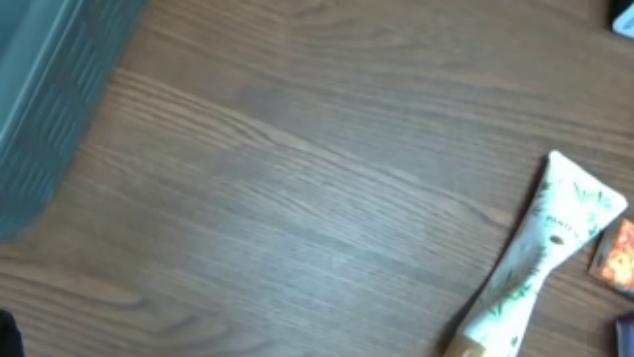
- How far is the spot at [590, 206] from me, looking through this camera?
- About 53.0 centimeters
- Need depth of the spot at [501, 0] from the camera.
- About 58.5 centimeters
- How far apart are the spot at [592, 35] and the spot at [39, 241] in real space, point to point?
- About 52.5 centimeters
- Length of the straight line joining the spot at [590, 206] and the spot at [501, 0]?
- About 20.9 centimeters
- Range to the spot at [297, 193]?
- About 52.6 centimeters
